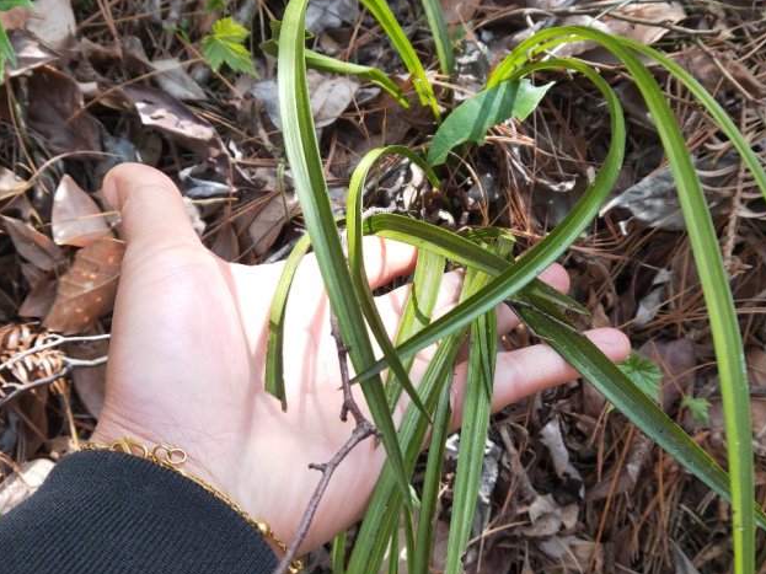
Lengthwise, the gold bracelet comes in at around 76 millimetres.
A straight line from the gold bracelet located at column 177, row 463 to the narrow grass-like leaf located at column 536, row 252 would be 127 millimetres long.
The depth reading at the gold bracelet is 279 millimetres.
